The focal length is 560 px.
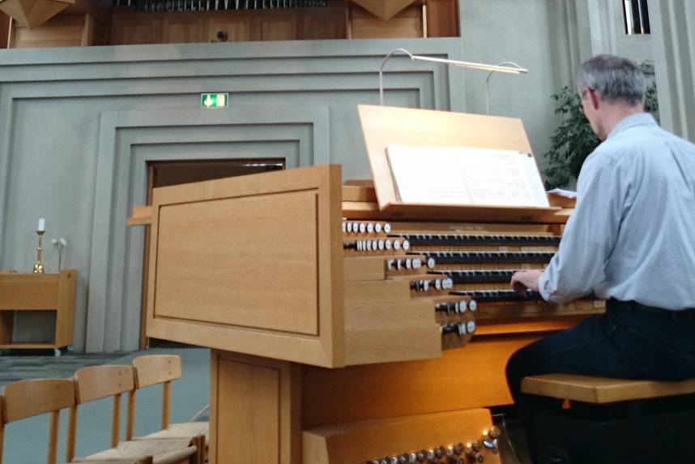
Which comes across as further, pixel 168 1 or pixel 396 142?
pixel 168 1

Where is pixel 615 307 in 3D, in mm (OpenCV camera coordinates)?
(670, 187, 1386)

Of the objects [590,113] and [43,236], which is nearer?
[590,113]

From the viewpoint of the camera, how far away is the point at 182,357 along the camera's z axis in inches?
239

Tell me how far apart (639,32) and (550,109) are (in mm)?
1514

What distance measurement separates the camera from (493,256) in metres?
1.94

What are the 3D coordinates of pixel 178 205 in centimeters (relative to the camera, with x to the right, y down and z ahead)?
(-54, -9, 180)

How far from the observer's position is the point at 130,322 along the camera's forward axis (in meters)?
6.44

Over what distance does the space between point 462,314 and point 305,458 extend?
566 millimetres

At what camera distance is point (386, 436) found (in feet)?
5.04

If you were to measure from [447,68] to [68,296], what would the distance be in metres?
4.98

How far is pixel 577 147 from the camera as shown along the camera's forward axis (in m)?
5.68

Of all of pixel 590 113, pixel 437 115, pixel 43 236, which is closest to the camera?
pixel 590 113

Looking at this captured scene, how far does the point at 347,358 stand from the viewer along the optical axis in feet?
3.89

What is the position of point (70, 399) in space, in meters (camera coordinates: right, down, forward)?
(-1.01, 0.61, 2.06)

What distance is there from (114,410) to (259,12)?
19.5 ft

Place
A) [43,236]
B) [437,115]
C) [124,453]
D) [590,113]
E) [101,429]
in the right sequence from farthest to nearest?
1. [43,236]
2. [101,429]
3. [437,115]
4. [124,453]
5. [590,113]

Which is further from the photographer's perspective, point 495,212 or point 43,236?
point 43,236

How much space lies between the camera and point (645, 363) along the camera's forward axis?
1.32 metres

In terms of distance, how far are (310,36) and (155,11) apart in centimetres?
208

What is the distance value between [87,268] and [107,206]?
0.75 m

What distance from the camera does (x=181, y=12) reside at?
282 inches

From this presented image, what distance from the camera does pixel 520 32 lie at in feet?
21.7
